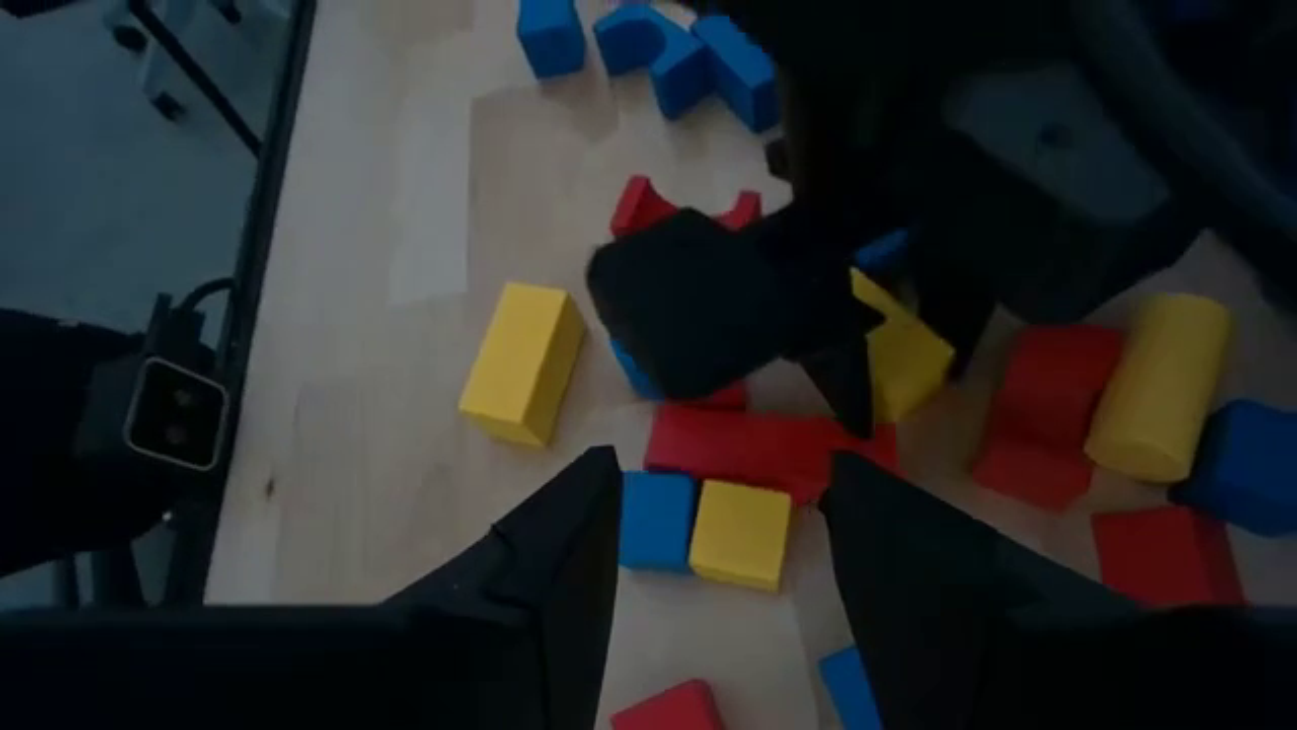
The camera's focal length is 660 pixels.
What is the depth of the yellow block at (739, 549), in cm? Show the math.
True size ≈ 3.2 cm
Endpoints: (733, 583), (751, 488)
Size in the image = √((751 − 733)² + (583 − 488)²) = 97 px
Distance = focal length × true size ÷ size in the image = 660 × 3.2 ÷ 97 = 21.8 cm
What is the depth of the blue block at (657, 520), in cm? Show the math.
True size ≈ 3.3 cm
Endpoints: (652, 571), (662, 474)
Size in the image = √((662 − 652)² + (571 − 474)²) = 98 px
Distance = focal length × true size ÷ size in the image = 660 × 3.3 ÷ 98 = 22.2 cm
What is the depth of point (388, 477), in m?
0.29
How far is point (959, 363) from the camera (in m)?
0.25
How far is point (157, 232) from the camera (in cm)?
143.9
